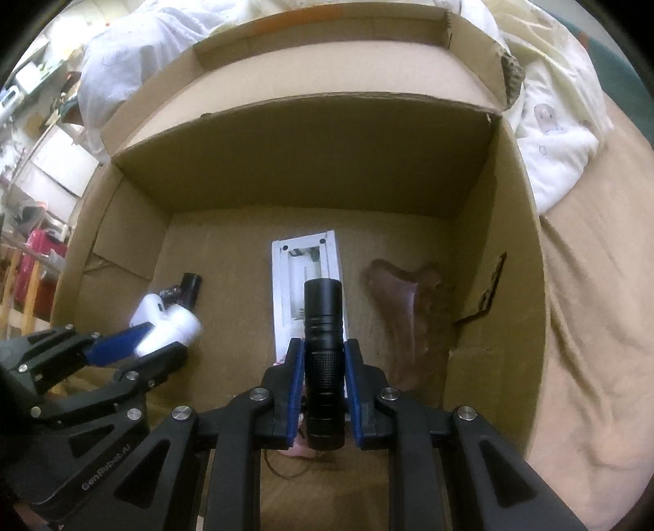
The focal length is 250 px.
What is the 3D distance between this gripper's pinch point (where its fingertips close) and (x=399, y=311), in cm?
5.4

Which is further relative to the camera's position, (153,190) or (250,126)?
(153,190)

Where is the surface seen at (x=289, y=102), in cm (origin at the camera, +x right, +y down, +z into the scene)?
(-1.7, -8.6, 9.7)

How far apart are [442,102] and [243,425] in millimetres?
142

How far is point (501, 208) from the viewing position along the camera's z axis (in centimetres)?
8.6

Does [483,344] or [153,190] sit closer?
[483,344]

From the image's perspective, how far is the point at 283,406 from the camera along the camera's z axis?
74 millimetres

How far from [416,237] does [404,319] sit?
60 mm

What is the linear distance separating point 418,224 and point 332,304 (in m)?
0.10

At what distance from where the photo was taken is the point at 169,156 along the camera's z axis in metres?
0.14

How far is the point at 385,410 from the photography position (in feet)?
0.23

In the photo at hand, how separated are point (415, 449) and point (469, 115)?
128 mm

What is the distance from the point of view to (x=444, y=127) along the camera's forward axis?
9.2 cm

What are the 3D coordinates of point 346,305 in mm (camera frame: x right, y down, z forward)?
(15, 15, 166)

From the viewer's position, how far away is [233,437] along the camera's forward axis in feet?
0.18

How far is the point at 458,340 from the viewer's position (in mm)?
136

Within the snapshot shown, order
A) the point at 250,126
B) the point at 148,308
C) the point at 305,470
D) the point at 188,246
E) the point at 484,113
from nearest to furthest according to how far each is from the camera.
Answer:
the point at 484,113 < the point at 250,126 < the point at 305,470 < the point at 148,308 < the point at 188,246

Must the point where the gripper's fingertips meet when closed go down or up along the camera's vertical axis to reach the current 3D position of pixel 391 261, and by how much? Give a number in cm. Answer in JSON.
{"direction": "up", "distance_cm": 5.2}

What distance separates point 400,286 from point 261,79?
16.5 cm

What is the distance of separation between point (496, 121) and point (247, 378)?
212mm

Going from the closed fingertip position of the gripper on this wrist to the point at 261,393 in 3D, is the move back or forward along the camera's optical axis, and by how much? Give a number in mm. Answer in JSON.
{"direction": "back", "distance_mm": 54}

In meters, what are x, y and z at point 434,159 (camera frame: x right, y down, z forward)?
(0.059, -0.067, 0.114)

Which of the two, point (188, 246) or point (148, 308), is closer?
point (148, 308)

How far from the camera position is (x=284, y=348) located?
0.478ft

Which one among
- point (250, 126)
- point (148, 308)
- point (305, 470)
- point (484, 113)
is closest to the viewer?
point (484, 113)

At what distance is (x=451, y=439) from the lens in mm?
58

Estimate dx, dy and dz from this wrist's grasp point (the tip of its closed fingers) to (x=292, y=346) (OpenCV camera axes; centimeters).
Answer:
(-1.5, -0.8, -2.1)
